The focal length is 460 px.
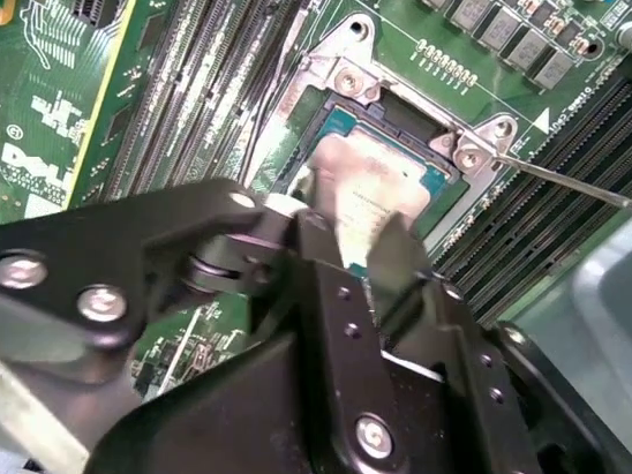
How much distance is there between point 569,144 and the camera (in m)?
0.14

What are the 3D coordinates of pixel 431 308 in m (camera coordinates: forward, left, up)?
(0.114, -0.029, -0.018)

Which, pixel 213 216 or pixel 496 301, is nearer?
pixel 213 216

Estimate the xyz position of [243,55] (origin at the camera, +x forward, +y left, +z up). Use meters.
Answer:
(0.138, 0.022, 0.054)

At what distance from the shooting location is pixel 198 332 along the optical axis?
0.21m

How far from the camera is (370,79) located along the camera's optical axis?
0.454 ft

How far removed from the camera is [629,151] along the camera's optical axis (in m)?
0.15

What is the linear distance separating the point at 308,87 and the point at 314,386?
3.94 inches

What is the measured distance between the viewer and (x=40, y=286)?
0.212ft

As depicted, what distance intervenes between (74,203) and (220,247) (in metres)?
0.06

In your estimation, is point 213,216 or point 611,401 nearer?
point 213,216

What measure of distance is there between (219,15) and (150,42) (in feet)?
0.07

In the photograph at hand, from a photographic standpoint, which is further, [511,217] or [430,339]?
[511,217]

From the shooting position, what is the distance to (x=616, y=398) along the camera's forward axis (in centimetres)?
14.0

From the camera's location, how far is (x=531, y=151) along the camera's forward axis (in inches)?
5.96

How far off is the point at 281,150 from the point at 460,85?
0.198 feet

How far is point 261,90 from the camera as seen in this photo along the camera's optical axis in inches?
5.67
